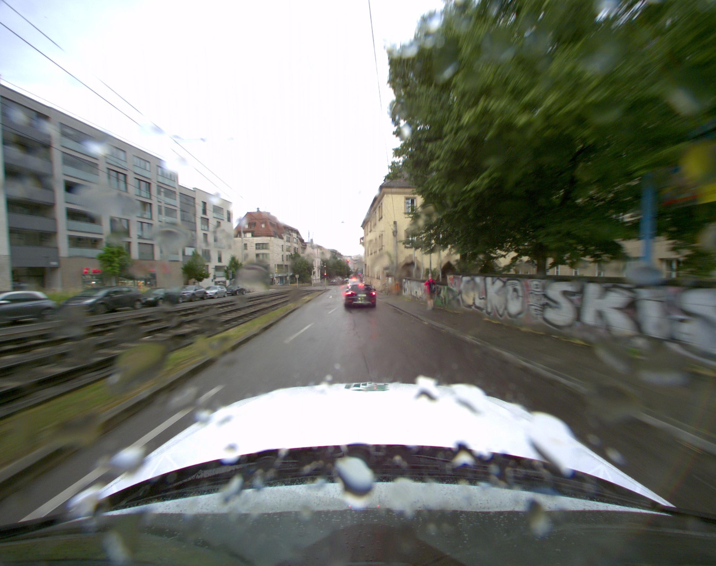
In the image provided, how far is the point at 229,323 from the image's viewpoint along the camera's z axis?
1027 centimetres

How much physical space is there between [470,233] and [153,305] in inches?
882

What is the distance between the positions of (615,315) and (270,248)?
3220 inches

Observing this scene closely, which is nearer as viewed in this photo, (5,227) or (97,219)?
(5,227)

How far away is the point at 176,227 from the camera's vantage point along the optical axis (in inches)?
1683

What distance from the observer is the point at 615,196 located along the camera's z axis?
707cm

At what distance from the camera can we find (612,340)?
17.0 feet

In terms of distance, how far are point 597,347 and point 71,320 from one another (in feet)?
73.0

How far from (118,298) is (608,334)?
2298cm

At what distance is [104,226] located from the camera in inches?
1260

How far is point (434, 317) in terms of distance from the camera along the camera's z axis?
1131 centimetres

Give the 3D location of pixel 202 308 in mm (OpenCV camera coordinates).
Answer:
(-10422, 1698, 17409)

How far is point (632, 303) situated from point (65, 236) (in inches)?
1708

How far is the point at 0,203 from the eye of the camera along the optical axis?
23521mm

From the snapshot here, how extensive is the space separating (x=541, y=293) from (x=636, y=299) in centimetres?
227

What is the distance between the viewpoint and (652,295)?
4.55 meters

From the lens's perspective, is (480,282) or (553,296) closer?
(553,296)

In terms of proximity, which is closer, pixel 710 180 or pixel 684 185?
pixel 710 180

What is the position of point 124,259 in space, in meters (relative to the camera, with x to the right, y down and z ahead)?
(-23.51, -2.11, 26.45)

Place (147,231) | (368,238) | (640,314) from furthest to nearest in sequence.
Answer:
(368,238) → (147,231) → (640,314)

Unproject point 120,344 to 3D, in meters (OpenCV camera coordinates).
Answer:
(-6.38, 1.63, 7.05)

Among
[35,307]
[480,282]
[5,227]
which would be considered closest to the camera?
[480,282]

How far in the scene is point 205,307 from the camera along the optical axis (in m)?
17.9
